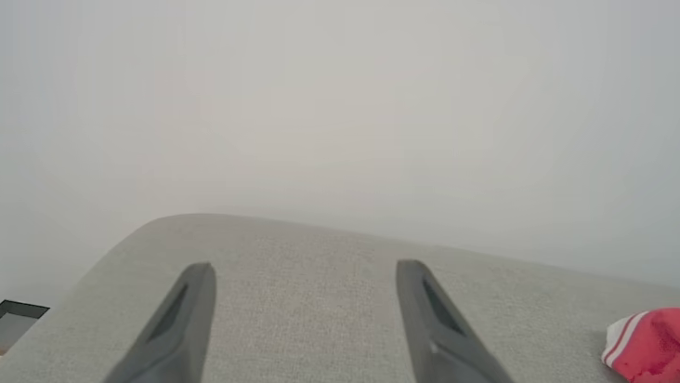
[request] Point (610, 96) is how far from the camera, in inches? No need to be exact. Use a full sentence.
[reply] The camera sees point (610, 96) at a depth of 23 in.
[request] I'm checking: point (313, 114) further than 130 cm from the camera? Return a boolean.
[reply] False
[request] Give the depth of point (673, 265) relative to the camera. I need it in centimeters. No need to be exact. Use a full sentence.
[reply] The depth of point (673, 265) is 70 cm.
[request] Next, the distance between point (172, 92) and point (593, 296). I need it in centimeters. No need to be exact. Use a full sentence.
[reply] The real-world distance between point (172, 92) and point (593, 296) is approximately 54 cm.
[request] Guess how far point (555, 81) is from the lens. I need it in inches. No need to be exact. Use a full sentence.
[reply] Measured from the camera, point (555, 81) is 23 in away.
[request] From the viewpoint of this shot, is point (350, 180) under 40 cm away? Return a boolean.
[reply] False
